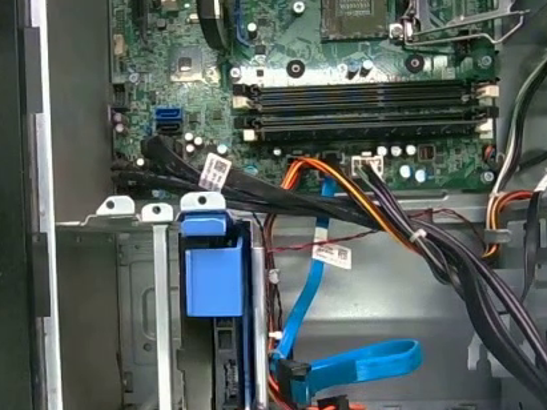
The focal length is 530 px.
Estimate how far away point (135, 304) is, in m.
0.363
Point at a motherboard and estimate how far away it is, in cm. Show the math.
Pixel: (266, 49)
Edge pixels: (113, 61), (497, 61)
Size in pixels = 497 - 113 = 384 px
True size ≈ 24.6 cm
Depth = focal length * true size / size in pixels = 530 * 24.6 / 384 = 34.0 cm
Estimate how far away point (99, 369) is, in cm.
30.5
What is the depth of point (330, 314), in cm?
36.2
